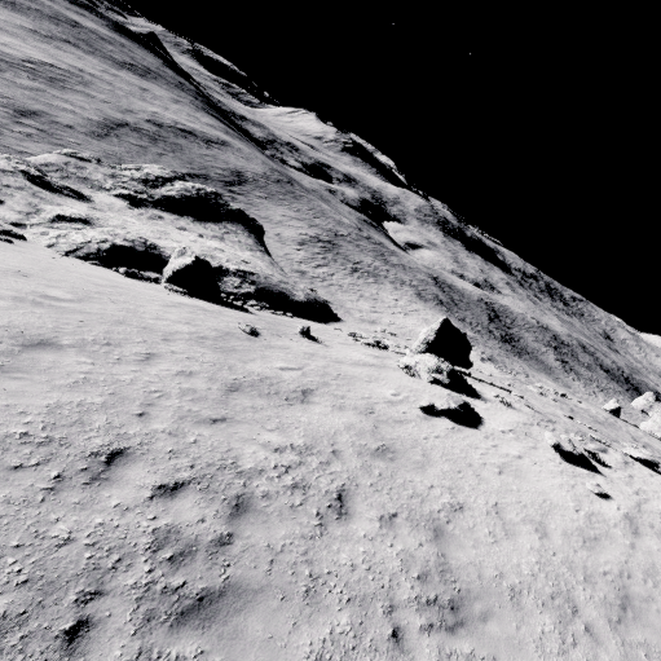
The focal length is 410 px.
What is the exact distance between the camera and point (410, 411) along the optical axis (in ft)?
43.2

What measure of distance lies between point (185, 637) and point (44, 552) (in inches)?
77.4

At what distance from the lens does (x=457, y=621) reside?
20.8ft

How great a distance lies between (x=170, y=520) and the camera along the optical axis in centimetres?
605

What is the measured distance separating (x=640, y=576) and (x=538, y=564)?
112 inches

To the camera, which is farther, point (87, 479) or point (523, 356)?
point (523, 356)

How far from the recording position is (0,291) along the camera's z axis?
11.1 m

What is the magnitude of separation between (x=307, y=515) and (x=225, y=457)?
6.23 ft

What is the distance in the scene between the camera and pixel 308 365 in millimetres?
14035

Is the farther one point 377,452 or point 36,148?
point 36,148

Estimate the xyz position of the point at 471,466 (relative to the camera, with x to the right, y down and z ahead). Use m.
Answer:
(3.93, 3.79, 11.05)

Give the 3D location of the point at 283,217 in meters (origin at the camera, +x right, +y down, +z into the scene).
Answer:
(-7.35, -18.00, 69.22)

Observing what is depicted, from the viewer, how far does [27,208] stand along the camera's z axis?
2417 centimetres

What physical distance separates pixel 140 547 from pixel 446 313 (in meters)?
65.1

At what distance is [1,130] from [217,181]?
2897 centimetres

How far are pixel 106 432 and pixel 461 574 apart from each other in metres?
6.87

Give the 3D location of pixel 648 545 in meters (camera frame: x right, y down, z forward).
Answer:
(8.19, 5.53, 9.83)

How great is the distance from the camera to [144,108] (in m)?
83.2

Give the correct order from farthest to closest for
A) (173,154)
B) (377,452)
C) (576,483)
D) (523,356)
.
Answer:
(523,356)
(173,154)
(576,483)
(377,452)

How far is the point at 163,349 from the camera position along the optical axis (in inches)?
441

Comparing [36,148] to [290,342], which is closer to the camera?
[290,342]

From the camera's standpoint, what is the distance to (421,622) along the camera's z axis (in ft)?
19.9

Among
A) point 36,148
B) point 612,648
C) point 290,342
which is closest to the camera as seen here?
point 612,648
